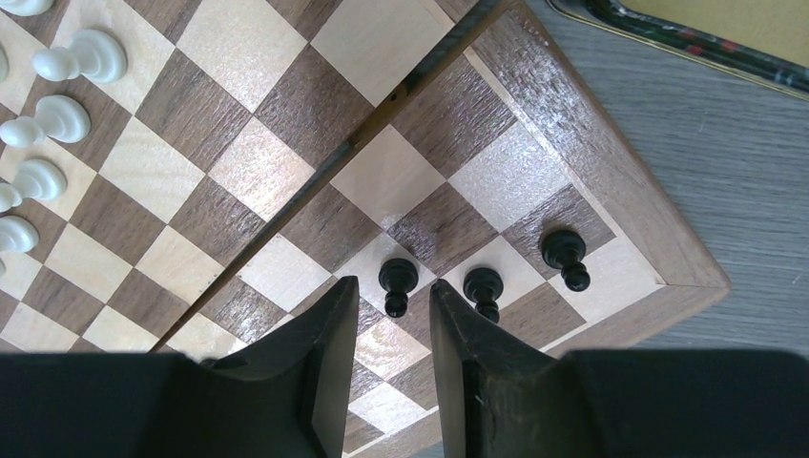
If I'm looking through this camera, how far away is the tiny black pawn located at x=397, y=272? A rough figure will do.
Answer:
Approximately 16 cm.
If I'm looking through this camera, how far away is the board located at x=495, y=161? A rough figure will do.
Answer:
Approximately 14 cm.
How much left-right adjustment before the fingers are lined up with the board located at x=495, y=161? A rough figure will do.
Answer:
Right 4 cm.
